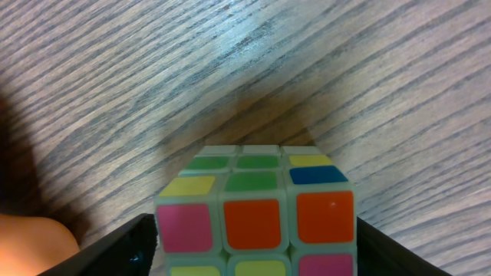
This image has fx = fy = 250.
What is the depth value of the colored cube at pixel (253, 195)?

Approx. 0.069 meters.

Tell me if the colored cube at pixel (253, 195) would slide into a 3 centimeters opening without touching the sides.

Yep.

